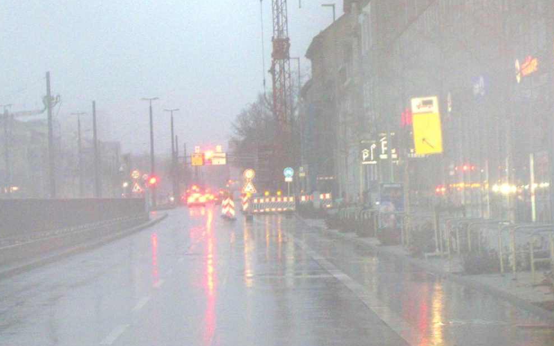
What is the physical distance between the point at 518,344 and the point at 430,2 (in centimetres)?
776

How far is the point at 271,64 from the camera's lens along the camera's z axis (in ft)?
140

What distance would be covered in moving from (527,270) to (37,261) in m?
12.7

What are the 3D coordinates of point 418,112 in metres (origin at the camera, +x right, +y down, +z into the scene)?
(3.13, -1.32, 42.47)

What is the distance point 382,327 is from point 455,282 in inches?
75.1

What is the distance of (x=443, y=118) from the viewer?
42443 mm

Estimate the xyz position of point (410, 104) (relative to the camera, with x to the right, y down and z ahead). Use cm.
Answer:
(294, -149, 4251)

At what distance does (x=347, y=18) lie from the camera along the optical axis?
139ft

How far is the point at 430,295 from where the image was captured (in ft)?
139

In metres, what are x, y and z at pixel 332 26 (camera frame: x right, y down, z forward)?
(1.22, -3.21, 42.48)

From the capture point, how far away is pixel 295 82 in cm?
4254

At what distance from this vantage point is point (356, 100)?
1673 inches

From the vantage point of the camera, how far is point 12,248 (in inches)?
1577

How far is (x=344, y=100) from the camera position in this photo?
42.5 meters

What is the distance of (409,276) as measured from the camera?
1673 inches
